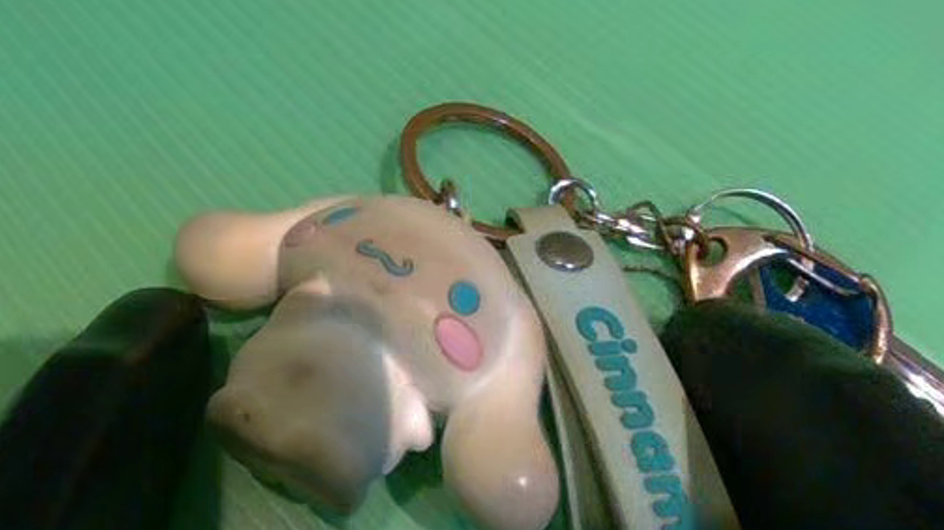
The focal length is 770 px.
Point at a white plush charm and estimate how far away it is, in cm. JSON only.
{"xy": [401, 328], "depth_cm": 8.7}
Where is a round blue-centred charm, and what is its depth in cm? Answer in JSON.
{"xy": [463, 293], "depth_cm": 9.0}
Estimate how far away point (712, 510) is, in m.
0.08
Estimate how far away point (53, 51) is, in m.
0.12
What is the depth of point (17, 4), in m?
0.13
